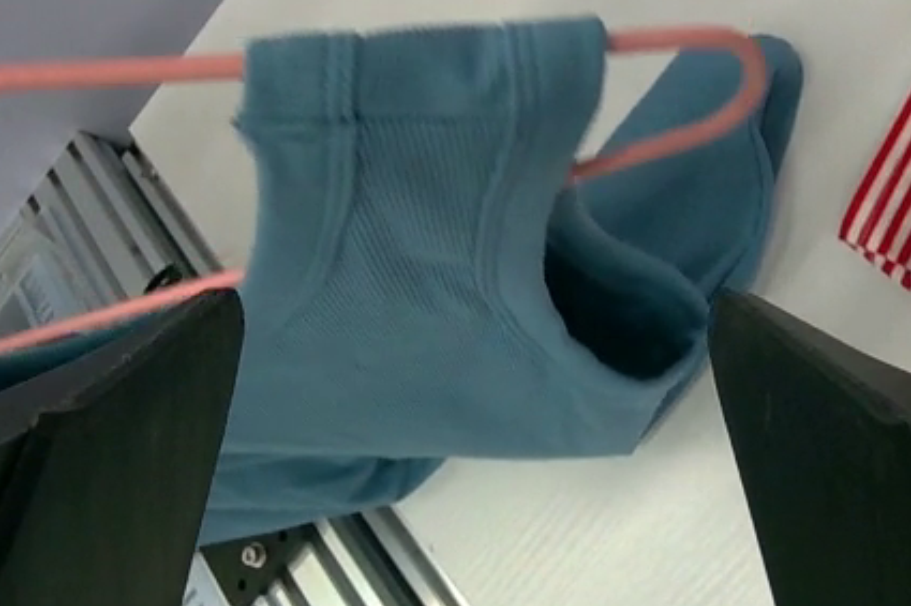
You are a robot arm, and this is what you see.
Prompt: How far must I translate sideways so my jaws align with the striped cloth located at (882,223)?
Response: Right: 0.179 metres

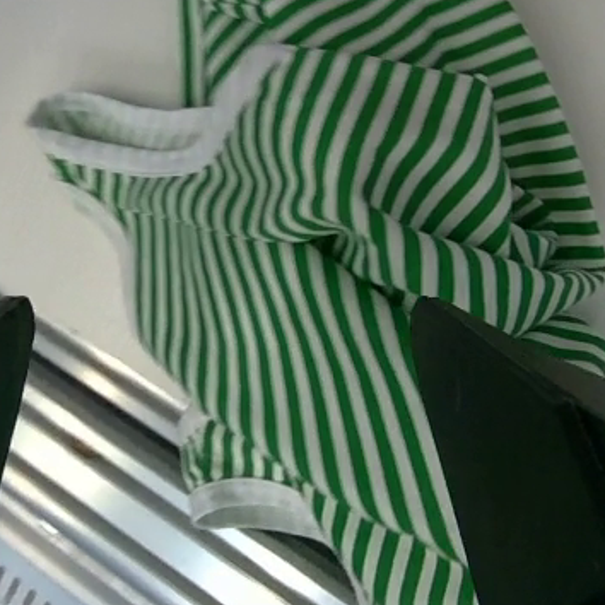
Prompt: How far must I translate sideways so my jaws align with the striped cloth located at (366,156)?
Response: Right: 0.049 metres

